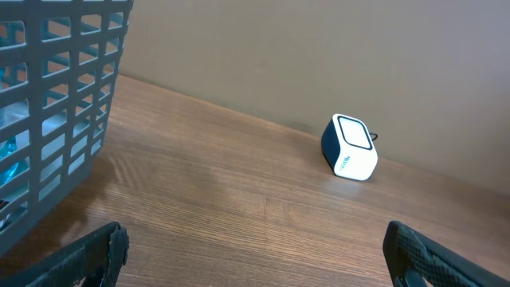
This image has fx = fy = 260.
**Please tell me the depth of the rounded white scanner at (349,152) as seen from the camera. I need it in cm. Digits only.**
49.8

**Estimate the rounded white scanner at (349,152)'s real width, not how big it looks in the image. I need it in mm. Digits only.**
123

